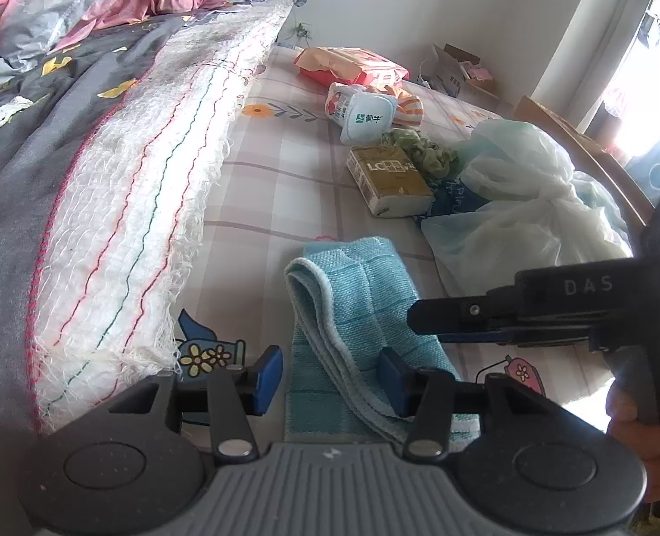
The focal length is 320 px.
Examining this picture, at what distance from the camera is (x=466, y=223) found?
9.52 inches

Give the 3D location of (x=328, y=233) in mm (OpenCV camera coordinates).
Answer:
(-1, -26, 241)

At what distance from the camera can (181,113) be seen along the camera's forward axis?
0.569ft

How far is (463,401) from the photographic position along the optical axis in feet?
0.279

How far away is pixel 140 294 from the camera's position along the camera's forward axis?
104mm

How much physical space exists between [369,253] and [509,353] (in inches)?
5.44

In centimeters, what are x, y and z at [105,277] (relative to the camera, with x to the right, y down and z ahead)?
(-8.3, 0.3, 9.7)

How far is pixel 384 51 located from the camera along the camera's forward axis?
1.655 m

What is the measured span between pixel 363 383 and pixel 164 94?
23.0 cm

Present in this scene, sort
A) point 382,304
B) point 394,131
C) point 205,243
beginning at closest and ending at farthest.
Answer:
1. point 382,304
2. point 205,243
3. point 394,131

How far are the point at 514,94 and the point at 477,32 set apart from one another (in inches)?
21.51

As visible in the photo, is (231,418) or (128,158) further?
(128,158)

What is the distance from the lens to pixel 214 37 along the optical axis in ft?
1.336

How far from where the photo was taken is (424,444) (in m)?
0.060

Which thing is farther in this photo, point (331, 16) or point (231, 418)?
point (331, 16)

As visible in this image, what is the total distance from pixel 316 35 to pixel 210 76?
181.9 cm

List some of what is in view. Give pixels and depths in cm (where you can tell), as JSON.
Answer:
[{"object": "milk carton pack", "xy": [362, 115], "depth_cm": 31.6}, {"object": "checked bed sheet", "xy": [285, 188], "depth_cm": 25.7}, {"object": "gold tissue pack", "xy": [388, 180], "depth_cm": 26.1}, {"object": "grey quilt", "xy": [35, 158]}, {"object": "folded light-blue towel", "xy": [362, 305], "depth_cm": 17.4}, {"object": "white fringed blanket", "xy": [147, 210], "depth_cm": 12.6}]

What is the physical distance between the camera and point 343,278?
18.2 cm
